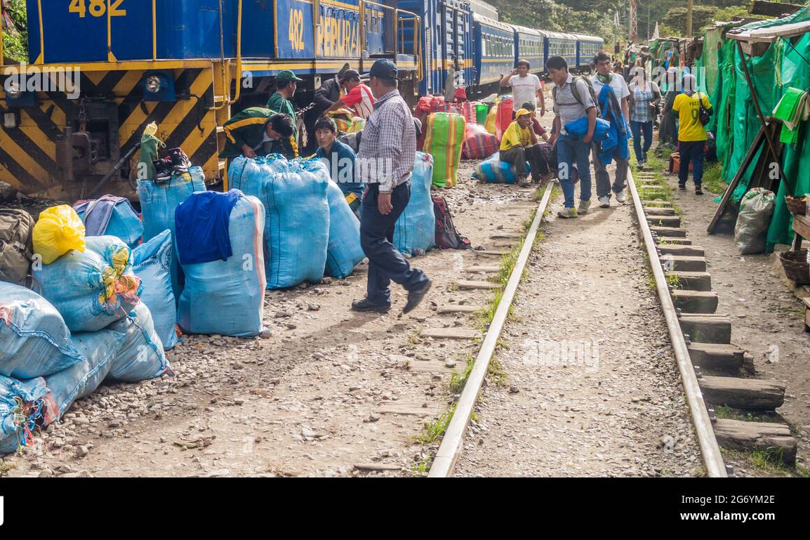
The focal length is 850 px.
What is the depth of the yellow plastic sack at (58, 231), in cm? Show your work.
Edge pixels: (53, 206), (53, 262)
Real size ≈ 29.7 cm
Size in pixels = 262 - 206 = 56 px
Depth = focal length × real size / size in pixels = 850 × 29.7 / 56 = 450.8 cm
